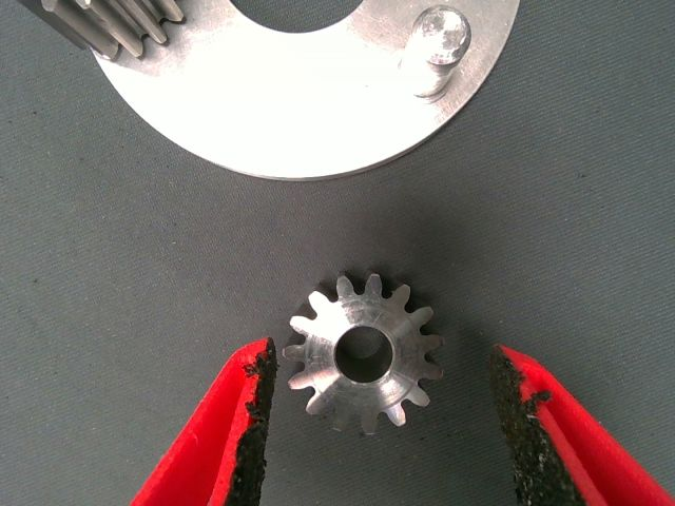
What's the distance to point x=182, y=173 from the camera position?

about 12.9cm

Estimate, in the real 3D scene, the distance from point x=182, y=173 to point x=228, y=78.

about 3.2cm

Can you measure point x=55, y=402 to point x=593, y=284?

about 17.8cm

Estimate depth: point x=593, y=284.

about 13.2cm

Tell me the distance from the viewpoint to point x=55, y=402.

about 13.0cm

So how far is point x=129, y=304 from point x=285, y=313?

about 5.0cm

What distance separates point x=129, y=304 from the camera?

about 13.0cm

